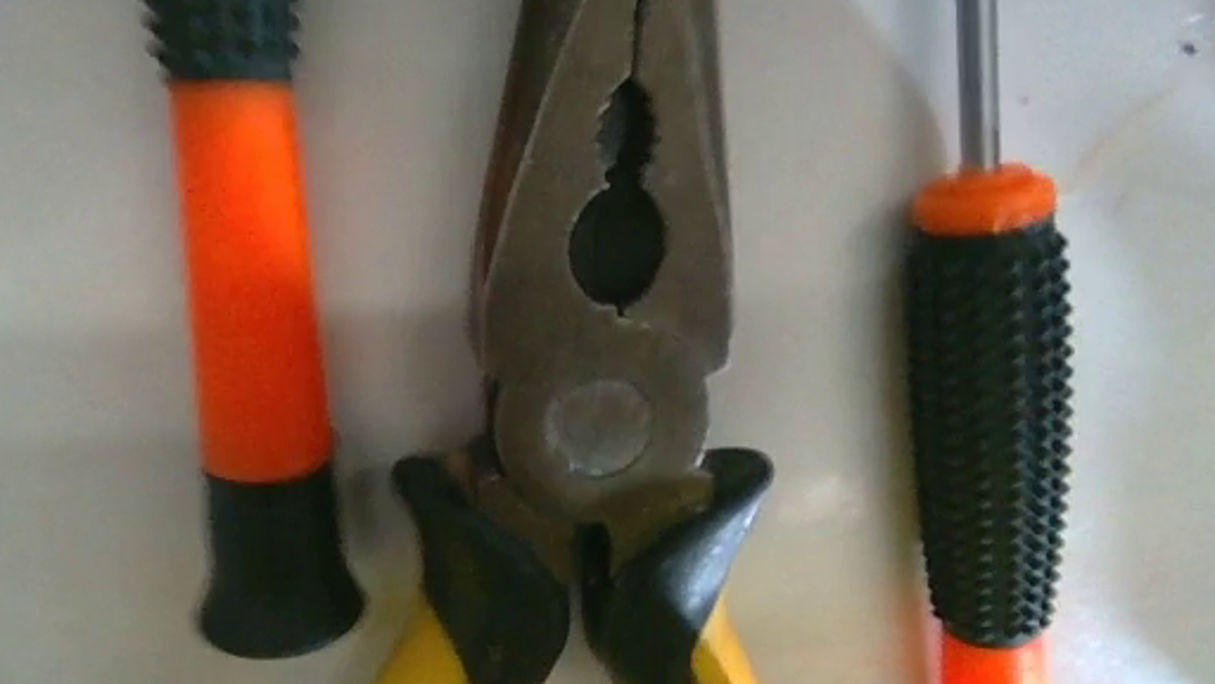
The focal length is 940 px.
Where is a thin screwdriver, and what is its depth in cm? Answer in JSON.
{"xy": [990, 290], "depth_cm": 8.0}
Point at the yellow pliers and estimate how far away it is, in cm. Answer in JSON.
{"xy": [589, 502], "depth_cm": 8.4}
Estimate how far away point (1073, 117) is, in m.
0.083
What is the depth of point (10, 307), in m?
0.083
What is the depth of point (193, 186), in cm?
7.4
